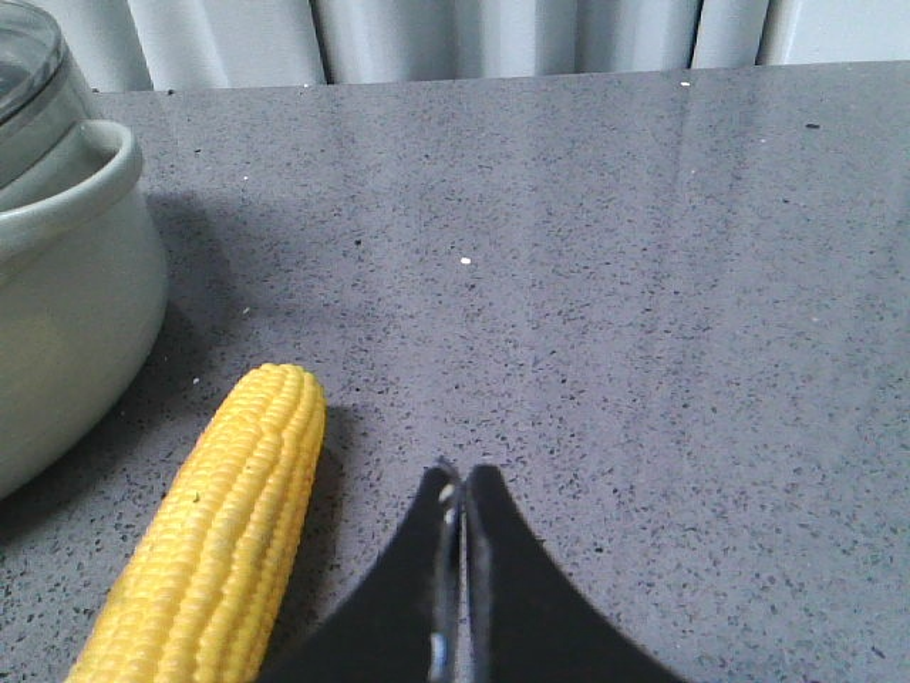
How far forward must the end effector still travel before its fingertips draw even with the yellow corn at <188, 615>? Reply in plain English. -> Ignoring sideways offset, the yellow corn at <188, 615> is ahead of the fingertips along the gripper's pointing direction by 0.055 m.
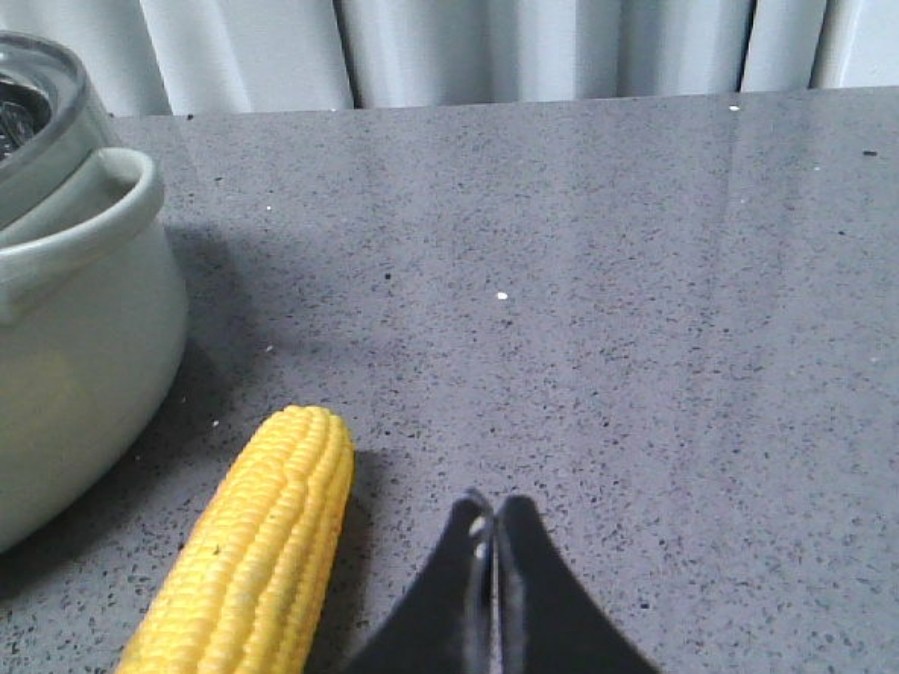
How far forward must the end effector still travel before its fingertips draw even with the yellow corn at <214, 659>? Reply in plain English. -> Ignoring sideways offset, the yellow corn at <214, 659> is ahead of the fingertips along the gripper's pointing direction by 0.058 m.
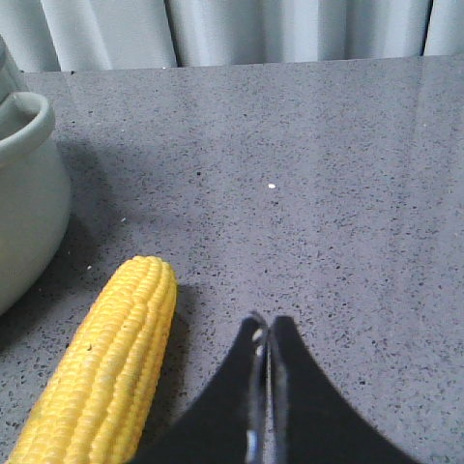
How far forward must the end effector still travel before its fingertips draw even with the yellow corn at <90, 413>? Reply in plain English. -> Ignoring sideways offset, the yellow corn at <90, 413> is ahead of the fingertips along the gripper's pointing direction by 0.060 m.
